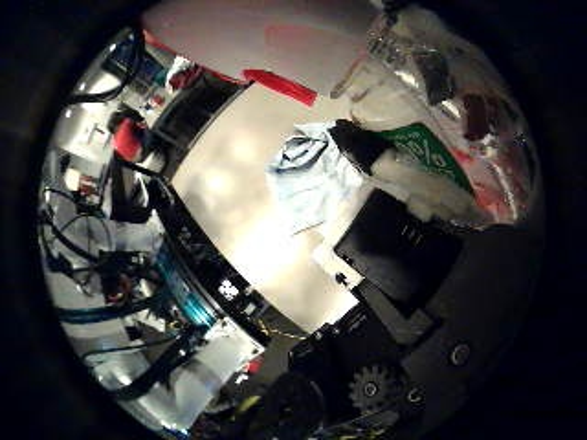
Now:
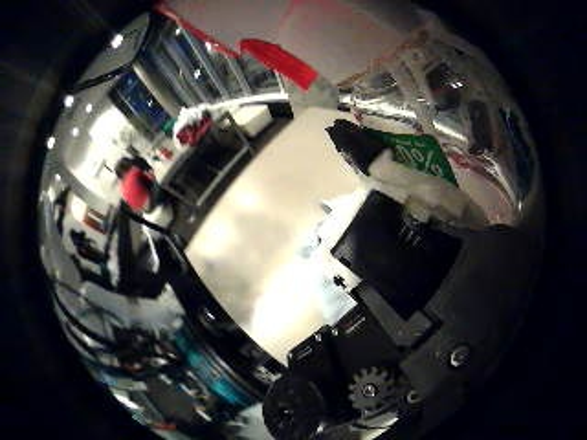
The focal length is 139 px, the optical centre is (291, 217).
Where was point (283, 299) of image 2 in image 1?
[250, 212]
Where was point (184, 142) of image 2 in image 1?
[176, 87]
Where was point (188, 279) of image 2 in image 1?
[175, 213]
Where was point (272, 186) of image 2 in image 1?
[253, 115]
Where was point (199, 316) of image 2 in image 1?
[179, 235]
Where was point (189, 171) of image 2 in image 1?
[182, 116]
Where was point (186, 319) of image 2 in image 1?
[166, 238]
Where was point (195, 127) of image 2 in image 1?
[188, 71]
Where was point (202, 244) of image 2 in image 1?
[187, 171]
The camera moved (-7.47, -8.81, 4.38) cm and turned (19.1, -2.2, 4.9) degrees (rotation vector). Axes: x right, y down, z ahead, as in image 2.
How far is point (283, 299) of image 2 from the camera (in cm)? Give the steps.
Match in image 1: (250, 212)
Lens distortion: too large to triangulate
Estimated depth ≈ 31.8 cm
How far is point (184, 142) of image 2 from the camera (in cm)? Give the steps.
Match in image 1: (176, 87)
Lens distortion: too large to triangulate
Estimated depth ≈ 101.1 cm
